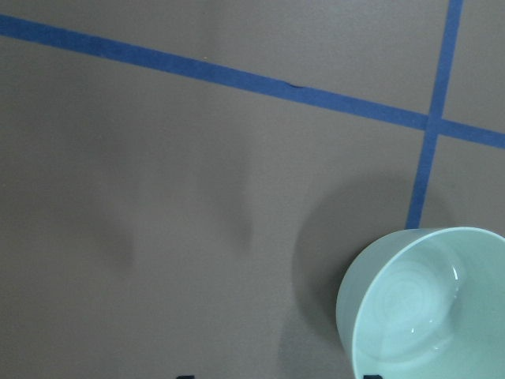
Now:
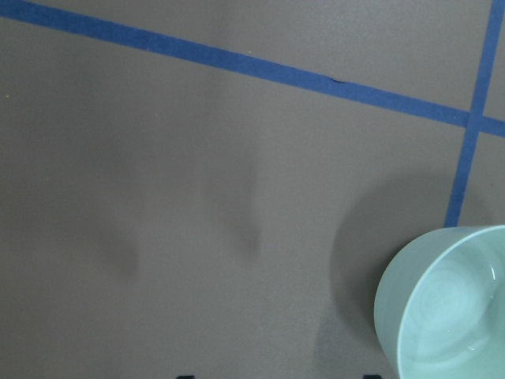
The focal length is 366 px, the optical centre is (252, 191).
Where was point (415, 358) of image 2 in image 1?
[378, 359]
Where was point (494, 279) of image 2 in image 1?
[456, 278]
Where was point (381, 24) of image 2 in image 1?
[337, 30]
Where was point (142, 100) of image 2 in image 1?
[100, 107]
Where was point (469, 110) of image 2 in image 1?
[427, 113]
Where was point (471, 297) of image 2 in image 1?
[434, 297]
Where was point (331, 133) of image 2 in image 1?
[290, 137]
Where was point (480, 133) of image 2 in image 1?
[439, 135]
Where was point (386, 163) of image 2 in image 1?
[345, 165]
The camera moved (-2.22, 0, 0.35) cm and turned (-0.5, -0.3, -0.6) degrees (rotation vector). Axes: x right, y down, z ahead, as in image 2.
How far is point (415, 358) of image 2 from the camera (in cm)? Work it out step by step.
In image 1: (378, 359)
Lens distortion: small
With the camera's turn undone = (378, 359) rotated by (0.5, 0.3, 0.6) degrees = (378, 357)
Parallax in x = 378 - 415 = -37 px
Pixels from centre = 378 - 252 = 126 px
Depth = (focal length * move right - pixels from centre * move ahead) / parallax = (366 * (-2.22) - 126 * 0.35) / (-37) = (-812.52 - 44.1) / (-37) = -856.62 / (-37) = 23.2 cm
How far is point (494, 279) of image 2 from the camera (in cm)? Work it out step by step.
In image 1: (456, 278)
Lens distortion: small
With the camera's turn undone = (456, 278) rotated by (0.5, 0.3, 0.6) degrees = (457, 277)
Parallax in x = 457 - 494 = -37 px
Pixels from centre = 457 - 252 = 205 px
Depth = (focal length * move right - pixels from centre * move ahead) / parallax = (366 * (-2.22) - 205 * 0.35) / (-37) = (-812.52 - 71.75) / (-37) = -884.27 / (-37) = 23.9 cm
